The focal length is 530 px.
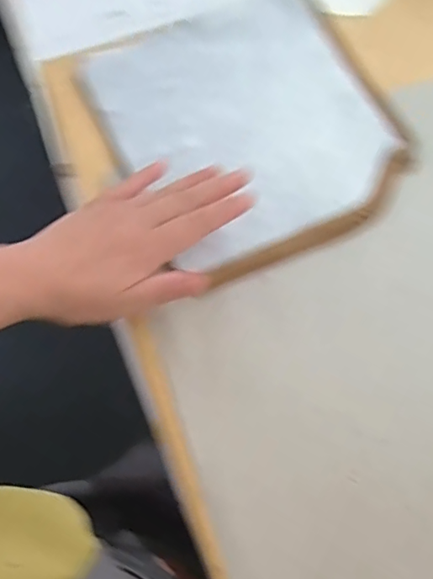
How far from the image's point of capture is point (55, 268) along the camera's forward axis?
32.9 centimetres

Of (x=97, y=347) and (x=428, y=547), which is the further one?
(x=97, y=347)

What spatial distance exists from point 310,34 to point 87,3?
210 mm

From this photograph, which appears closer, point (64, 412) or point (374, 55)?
point (374, 55)

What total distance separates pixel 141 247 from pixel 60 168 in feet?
0.48

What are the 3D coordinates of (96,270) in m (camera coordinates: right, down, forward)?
(-0.077, -0.012, 0.338)

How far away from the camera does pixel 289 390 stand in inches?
14.87

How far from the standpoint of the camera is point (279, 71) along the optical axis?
454mm

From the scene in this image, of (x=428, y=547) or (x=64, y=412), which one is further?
(x=64, y=412)

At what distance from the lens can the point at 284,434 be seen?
1.208ft

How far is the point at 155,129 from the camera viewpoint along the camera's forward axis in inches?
17.19

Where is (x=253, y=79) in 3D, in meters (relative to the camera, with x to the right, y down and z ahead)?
(0.031, -0.175, 0.449)

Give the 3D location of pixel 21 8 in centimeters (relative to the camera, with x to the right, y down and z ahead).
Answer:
(-18.2, -26.1, 50.3)

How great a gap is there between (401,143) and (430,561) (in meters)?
0.31

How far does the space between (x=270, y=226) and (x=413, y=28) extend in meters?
0.24

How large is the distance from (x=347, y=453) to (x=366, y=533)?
51 mm

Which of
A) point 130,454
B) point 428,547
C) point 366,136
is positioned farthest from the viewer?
point 130,454

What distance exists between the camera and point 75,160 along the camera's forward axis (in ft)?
1.48

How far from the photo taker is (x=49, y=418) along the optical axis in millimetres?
540

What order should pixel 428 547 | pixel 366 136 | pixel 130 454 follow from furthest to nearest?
pixel 130 454 > pixel 366 136 > pixel 428 547

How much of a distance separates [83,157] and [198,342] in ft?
0.63

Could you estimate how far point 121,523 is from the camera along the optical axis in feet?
1.28

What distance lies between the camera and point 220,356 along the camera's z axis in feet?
1.24
